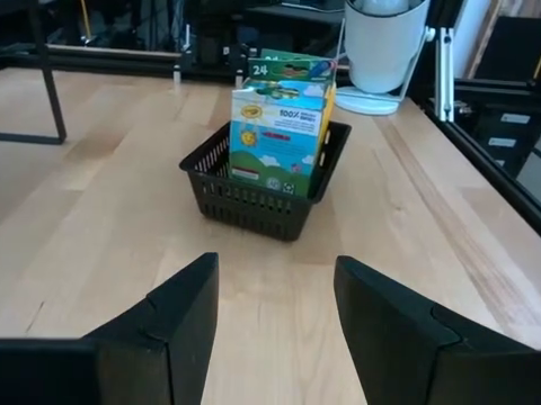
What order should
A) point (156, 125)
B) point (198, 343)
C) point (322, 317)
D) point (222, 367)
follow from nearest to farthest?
point (198, 343) → point (222, 367) → point (322, 317) → point (156, 125)

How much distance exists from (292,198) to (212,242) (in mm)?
76

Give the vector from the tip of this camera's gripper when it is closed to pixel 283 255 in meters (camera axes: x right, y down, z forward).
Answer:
(0.009, 0.022, 0.182)

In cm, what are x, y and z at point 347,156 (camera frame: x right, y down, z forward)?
(9.1, -5.5, 44.7)

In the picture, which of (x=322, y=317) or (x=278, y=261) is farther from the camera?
(x=278, y=261)

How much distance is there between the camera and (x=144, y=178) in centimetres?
36.1

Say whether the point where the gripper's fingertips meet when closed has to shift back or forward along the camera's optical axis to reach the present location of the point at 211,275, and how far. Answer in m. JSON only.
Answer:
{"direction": "back", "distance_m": 0.021}

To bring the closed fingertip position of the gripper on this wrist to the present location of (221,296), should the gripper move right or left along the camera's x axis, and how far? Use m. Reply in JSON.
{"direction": "left", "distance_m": 0.035}

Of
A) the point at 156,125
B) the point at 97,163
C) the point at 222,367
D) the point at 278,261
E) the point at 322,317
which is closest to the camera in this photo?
the point at 222,367

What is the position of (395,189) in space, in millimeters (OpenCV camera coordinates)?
(131, -14, 398)

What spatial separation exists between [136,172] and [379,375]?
1.104ft

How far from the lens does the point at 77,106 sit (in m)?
0.494

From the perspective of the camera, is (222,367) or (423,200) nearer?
(222,367)

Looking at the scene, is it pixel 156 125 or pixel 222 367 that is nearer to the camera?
pixel 222 367

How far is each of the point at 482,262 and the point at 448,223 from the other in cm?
5.3

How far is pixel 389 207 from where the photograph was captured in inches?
14.48

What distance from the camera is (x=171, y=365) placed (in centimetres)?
5.9

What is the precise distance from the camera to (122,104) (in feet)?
1.685

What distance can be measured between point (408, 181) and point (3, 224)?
39.7cm

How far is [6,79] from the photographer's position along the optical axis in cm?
55.4

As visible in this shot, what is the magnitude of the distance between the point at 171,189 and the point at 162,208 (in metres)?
0.031

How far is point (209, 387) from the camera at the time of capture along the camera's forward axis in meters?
0.197

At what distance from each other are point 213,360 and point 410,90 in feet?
2.011

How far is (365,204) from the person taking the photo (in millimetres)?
367

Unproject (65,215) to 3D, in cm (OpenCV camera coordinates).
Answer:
(-17.7, 1.1, 30.0)

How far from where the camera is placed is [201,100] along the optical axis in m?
0.557

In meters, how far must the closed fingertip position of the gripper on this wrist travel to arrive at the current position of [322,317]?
0.152
